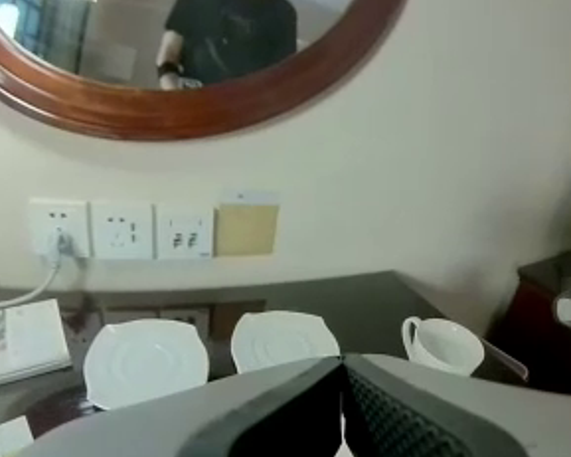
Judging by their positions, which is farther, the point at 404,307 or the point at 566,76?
the point at 566,76

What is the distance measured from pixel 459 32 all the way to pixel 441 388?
696 millimetres

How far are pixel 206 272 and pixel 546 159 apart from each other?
1.088 metres

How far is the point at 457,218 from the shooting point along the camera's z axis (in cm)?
69.2

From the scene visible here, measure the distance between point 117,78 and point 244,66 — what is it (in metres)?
0.174

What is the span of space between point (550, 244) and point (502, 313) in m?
0.386

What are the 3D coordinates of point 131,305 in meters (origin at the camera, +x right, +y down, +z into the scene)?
(-0.240, 0.120, 0.450)

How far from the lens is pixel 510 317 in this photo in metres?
0.958

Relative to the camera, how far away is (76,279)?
17.68 inches

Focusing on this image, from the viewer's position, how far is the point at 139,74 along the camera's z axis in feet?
1.185

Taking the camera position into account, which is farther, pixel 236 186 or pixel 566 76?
pixel 566 76

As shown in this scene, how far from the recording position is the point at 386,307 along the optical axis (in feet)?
1.715

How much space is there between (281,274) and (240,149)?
244mm

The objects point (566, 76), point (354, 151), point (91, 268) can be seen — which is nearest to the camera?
point (91, 268)

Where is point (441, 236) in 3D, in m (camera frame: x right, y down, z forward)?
(0.394, 0.025, 0.692)

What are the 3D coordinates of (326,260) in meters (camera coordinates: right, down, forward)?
(0.082, 0.064, 0.593)

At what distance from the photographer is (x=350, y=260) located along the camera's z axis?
2.017 ft

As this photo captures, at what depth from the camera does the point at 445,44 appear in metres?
0.490

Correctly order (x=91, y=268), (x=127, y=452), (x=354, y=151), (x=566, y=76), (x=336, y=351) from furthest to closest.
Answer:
1. (x=566, y=76)
2. (x=354, y=151)
3. (x=91, y=268)
4. (x=336, y=351)
5. (x=127, y=452)

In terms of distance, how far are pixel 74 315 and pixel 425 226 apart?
706mm

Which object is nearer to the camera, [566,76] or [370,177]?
[370,177]

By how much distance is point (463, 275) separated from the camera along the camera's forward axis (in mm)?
797

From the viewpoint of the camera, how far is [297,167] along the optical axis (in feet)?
1.642
